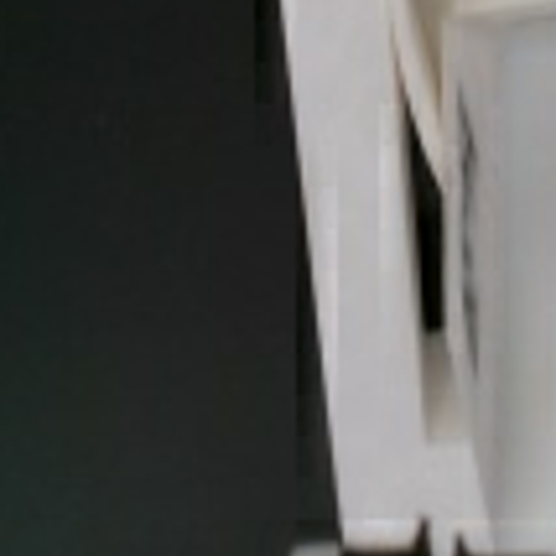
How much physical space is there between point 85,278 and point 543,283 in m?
0.148

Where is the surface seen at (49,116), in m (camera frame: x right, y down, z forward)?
(-0.054, -0.022, 0.203)

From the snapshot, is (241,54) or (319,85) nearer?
(319,85)

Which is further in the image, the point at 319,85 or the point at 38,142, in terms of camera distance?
the point at 38,142

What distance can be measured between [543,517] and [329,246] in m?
0.082

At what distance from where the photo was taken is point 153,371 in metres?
0.216

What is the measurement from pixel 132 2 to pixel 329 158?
0.057 m

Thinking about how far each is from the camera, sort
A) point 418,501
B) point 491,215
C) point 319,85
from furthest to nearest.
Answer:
point 418,501
point 319,85
point 491,215

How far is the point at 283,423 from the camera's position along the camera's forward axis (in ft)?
0.704

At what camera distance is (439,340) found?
0.197 meters

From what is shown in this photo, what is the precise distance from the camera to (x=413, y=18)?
15.9 centimetres

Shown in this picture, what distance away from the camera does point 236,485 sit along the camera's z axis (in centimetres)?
22.1

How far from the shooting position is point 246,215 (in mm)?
201

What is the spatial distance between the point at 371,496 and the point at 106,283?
0.074 m

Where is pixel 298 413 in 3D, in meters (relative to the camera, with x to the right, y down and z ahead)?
(0.005, 0.019, 0.213)

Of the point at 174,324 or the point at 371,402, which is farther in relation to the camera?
the point at 174,324

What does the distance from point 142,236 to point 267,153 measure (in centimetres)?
3.4

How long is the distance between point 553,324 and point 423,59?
0.074 metres

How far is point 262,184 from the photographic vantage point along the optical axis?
199mm

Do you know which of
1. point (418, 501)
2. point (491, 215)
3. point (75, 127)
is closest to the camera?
point (491, 215)

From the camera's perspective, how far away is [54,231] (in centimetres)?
21.0

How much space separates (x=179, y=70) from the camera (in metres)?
0.195

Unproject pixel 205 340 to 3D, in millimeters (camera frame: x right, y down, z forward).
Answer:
(-18, 9, 212)
